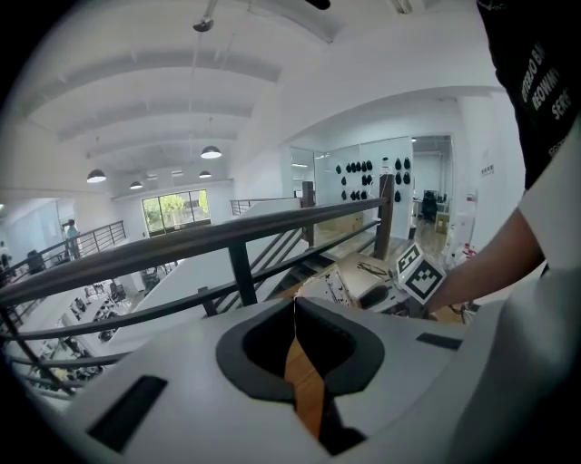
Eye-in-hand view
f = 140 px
[request] Is point (262, 285) or is point (273, 115) the farther one from the camera?
[reply] point (273, 115)
[request] Point (246, 278) vs point (329, 175), which is nearer the lens?
[reply] point (246, 278)
[request] Given point (188, 236) and point (201, 197), return the one farther from the camera.
[reply] point (201, 197)
[request] Estimate, in the real 3D scene, the distance from point (273, 115) to point (241, 282). Use metres. Round it.
[reply] 3.5
